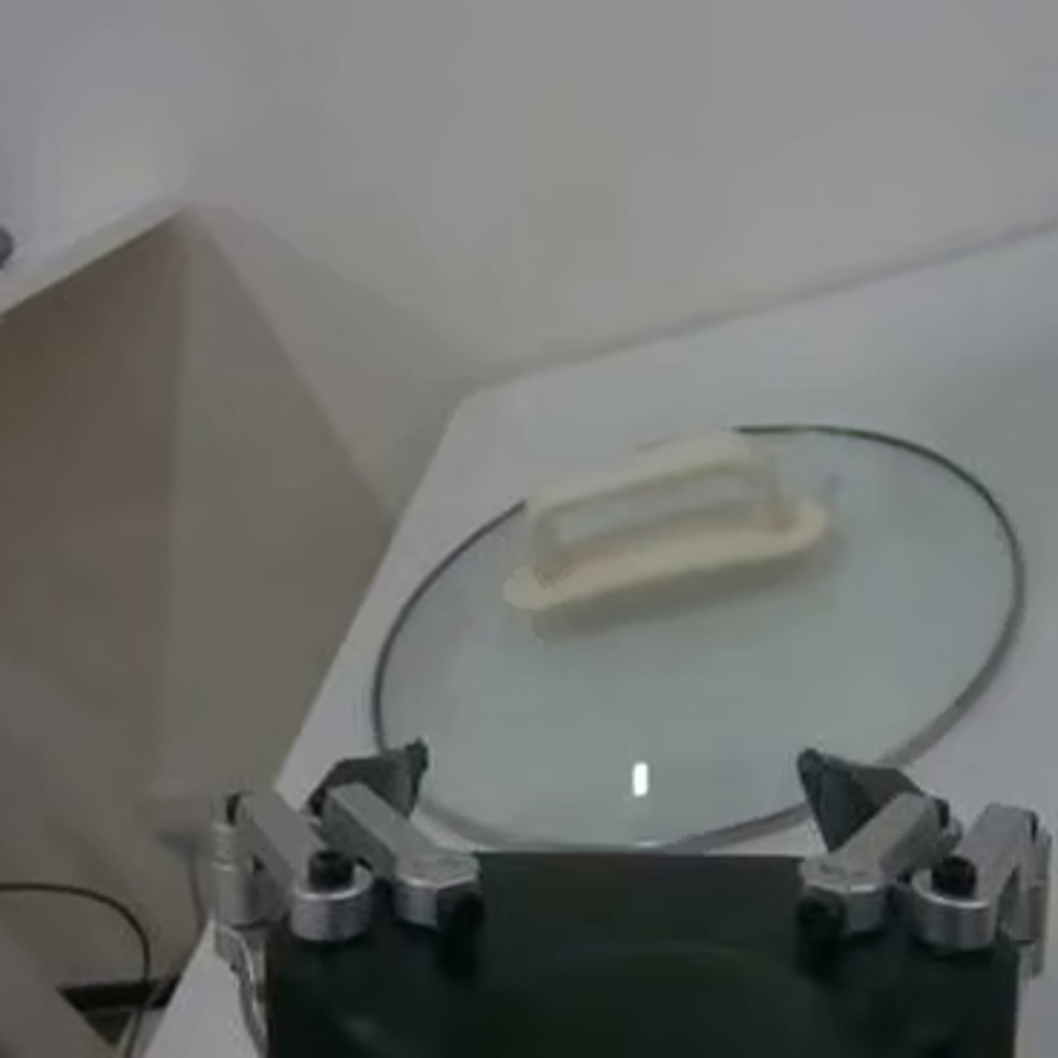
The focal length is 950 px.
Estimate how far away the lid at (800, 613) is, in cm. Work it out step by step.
Physical size ≈ 25.1 cm
Edge pixels: (421, 740), (1016, 542)
Apparent size = sqrt((1016 - 421)^2 + (740 - 542)^2) = 627 px
Distance = focal length * physical size / apparent size = 950 * 25.1 / 627 = 38.0 cm
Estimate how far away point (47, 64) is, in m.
0.667
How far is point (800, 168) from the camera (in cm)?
63.0
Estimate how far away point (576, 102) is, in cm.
63.0
